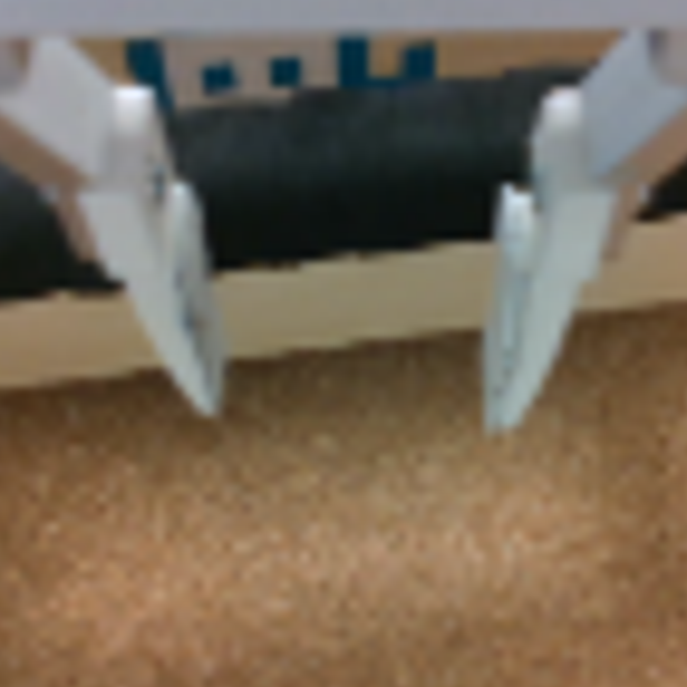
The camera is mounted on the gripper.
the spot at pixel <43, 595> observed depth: 30 centimetres
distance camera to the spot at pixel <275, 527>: 31 centimetres
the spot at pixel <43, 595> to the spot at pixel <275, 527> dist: 7 centimetres
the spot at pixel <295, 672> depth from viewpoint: 28 centimetres
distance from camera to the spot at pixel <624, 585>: 29 centimetres
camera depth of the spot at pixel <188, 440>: 33 centimetres
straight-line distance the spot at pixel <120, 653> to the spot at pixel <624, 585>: 15 centimetres
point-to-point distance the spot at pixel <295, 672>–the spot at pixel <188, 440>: 9 centimetres
